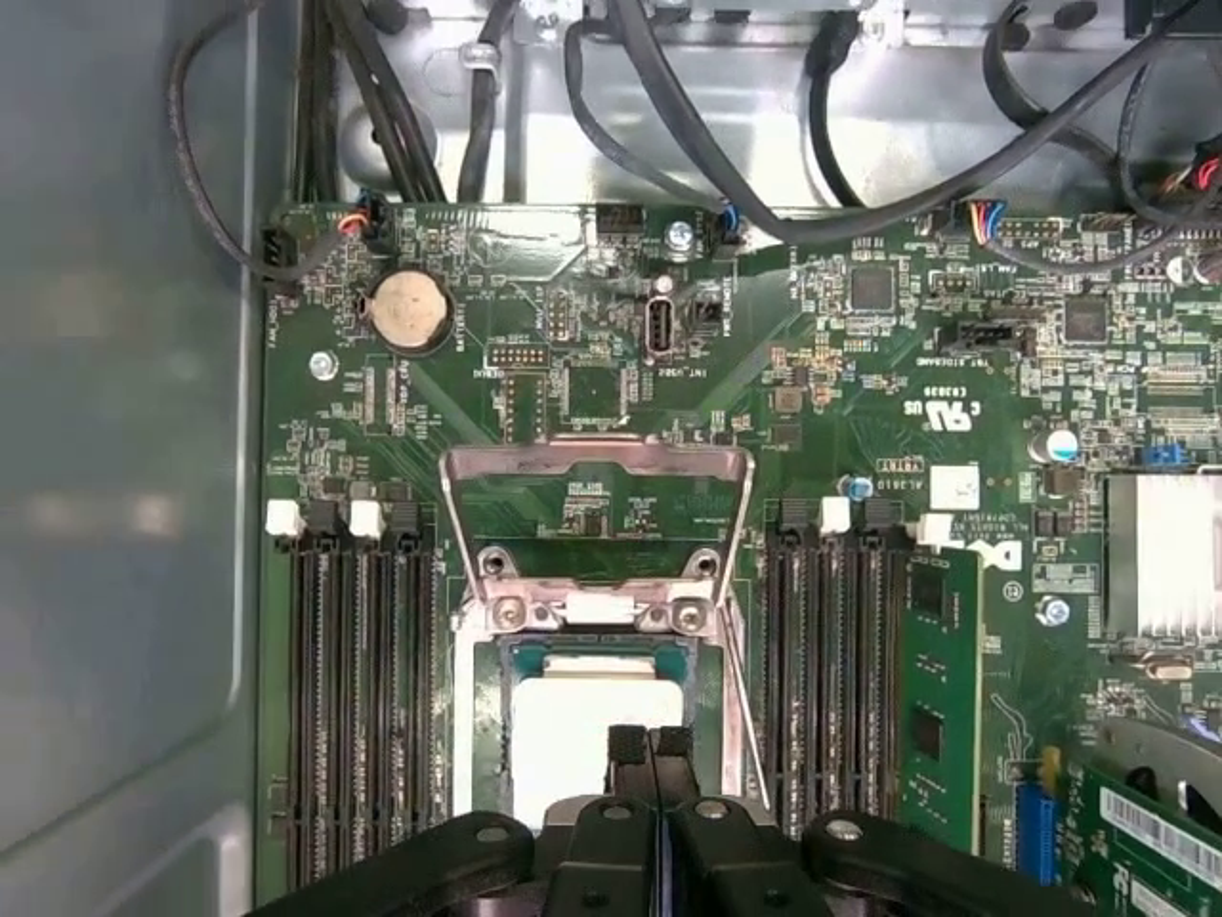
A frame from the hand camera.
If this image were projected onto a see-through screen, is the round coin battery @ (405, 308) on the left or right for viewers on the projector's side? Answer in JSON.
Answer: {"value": "left"}
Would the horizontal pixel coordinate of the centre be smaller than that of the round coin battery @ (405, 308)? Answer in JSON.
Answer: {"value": "no"}
